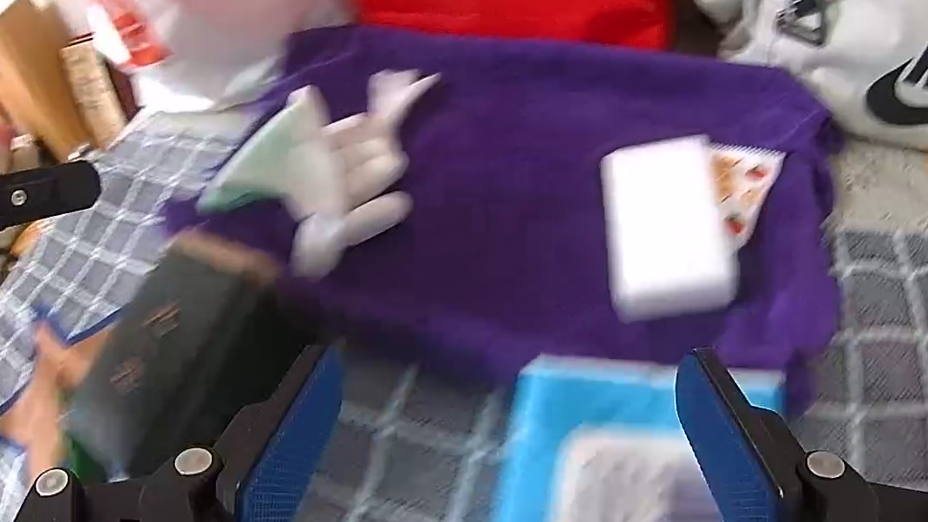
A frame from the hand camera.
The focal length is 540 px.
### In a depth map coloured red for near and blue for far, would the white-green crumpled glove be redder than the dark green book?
No.

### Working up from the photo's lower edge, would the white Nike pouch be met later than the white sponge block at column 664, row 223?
Yes.

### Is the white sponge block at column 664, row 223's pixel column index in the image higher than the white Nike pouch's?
No.

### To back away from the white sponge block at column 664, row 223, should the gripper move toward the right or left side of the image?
Left.

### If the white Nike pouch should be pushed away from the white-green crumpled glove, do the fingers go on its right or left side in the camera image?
Left.

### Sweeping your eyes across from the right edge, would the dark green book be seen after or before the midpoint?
After.

